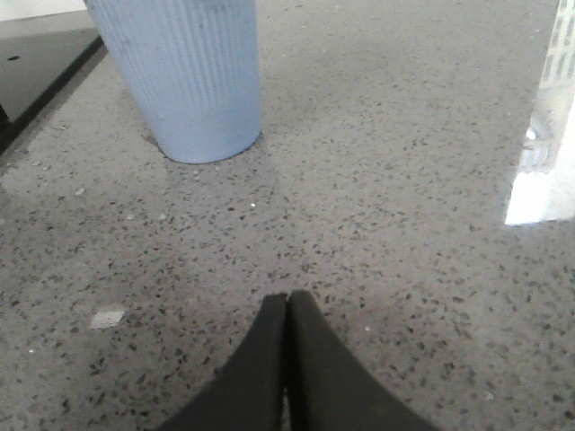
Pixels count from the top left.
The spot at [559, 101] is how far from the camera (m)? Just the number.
0.233
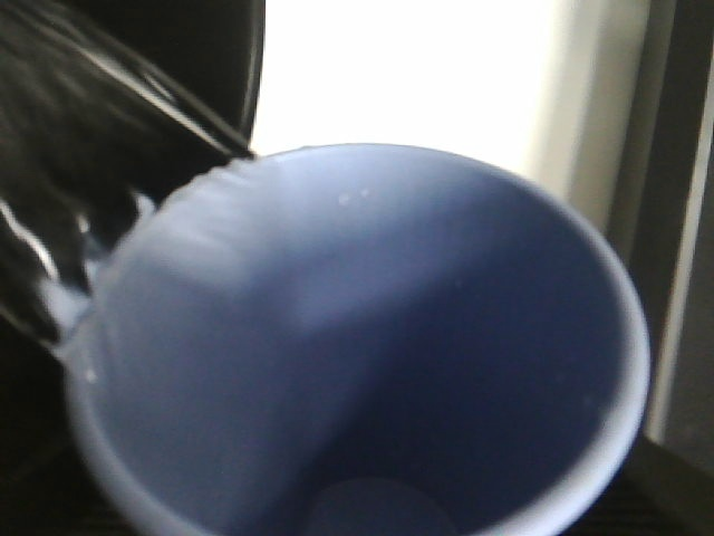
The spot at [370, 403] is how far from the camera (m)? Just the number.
0.151
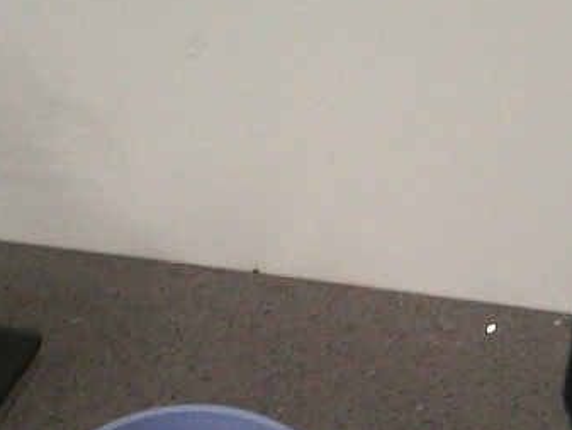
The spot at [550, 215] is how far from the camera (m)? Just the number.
0.534
